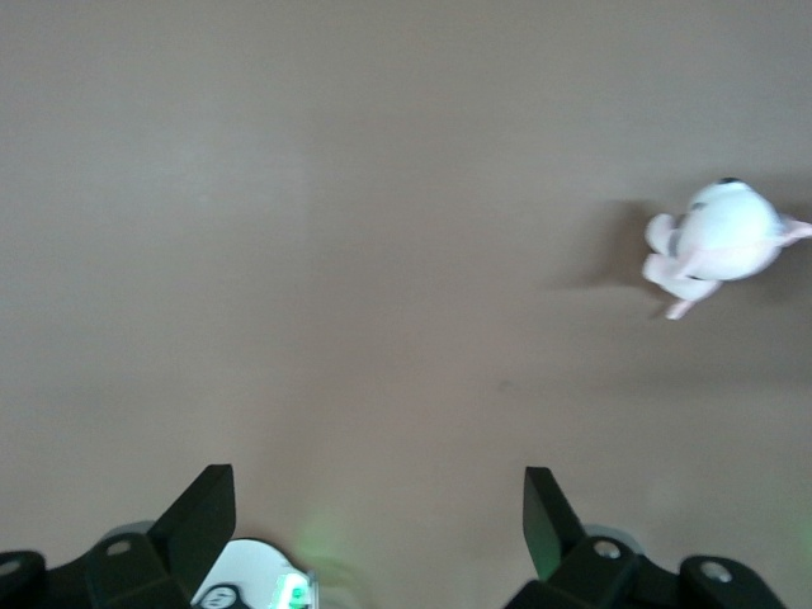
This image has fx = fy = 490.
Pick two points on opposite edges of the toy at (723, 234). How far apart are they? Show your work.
Physical span ≈ 17.6 cm
Edge pixels: (647, 279), (771, 206)
Apparent span = √((771 − 647)² + (279 − 206)²) = 144 px
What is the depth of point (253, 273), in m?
0.691
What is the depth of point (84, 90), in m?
0.647
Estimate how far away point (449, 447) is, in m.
0.737
